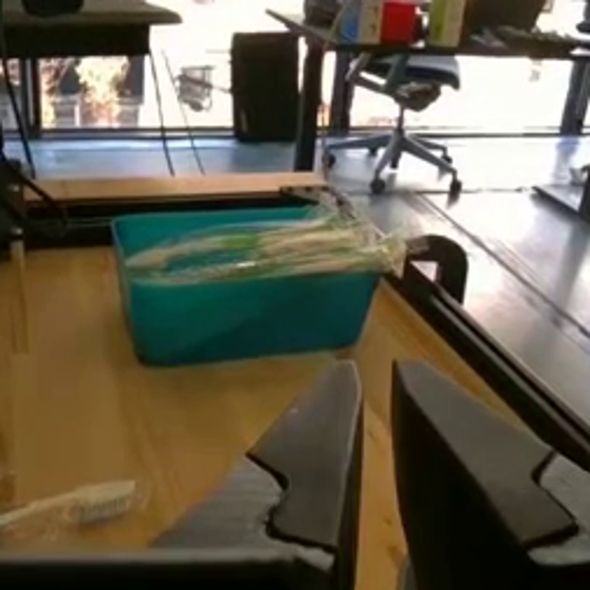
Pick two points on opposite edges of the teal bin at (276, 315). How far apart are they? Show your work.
Actual size ≈ 16.8 cm
Opposite edges: (123, 293), (367, 272)
Size in pixels = √((367 - 123)² + (293 - 272)²) = 245 px
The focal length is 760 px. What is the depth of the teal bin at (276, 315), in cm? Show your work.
Depth = focal length · actual size / size in pixels = 760 · 16.8 / 245 = 52.1 cm
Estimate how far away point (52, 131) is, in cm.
358.2
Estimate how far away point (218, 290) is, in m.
0.511
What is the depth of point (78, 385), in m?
0.493
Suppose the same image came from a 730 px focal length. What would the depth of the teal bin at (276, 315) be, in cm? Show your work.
Depth = focal length · actual size / size in pixels = 730 · 16.8 / 245 = 50.1 cm
